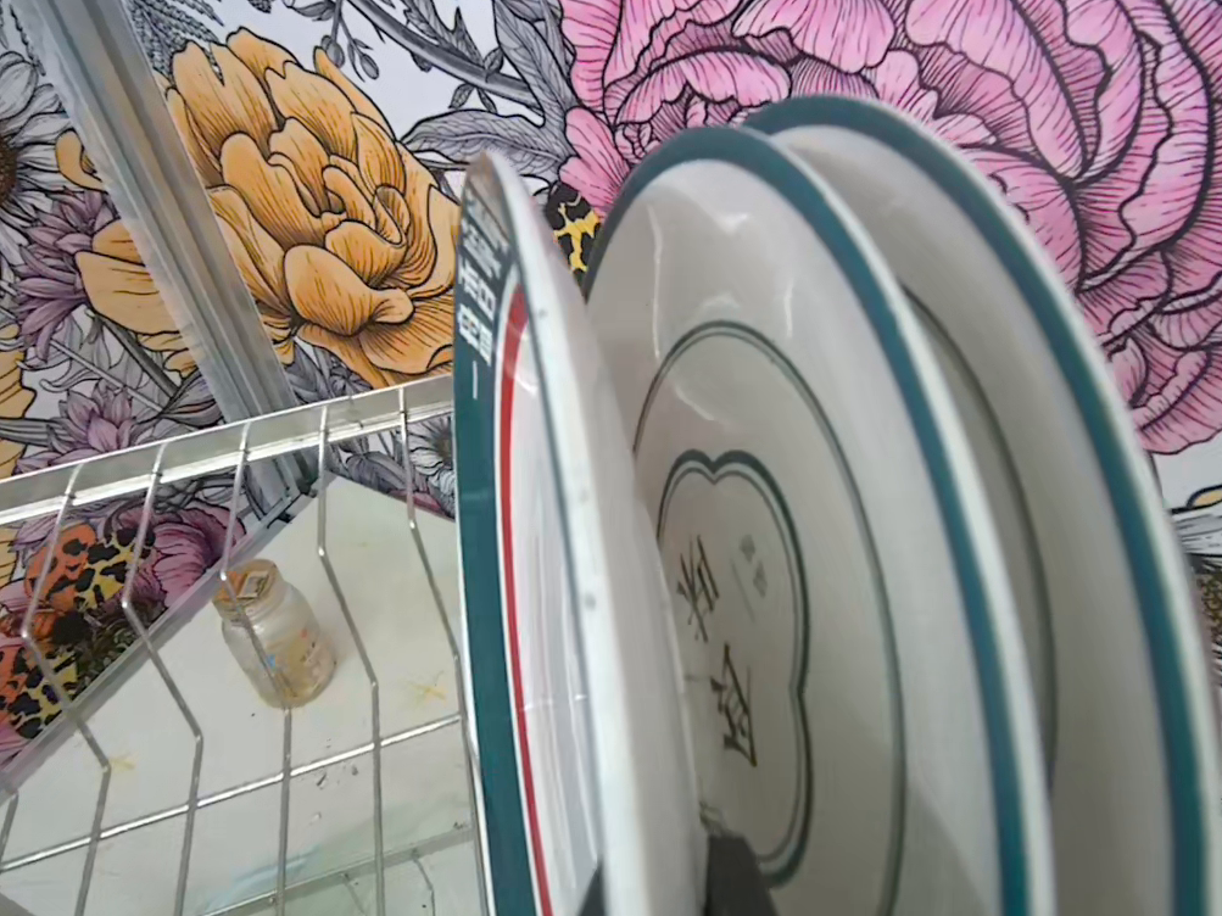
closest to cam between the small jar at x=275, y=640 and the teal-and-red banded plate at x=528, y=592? the teal-and-red banded plate
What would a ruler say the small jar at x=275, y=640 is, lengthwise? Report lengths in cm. 9.8 cm
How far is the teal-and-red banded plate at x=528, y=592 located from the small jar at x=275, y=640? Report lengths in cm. 39.0 cm
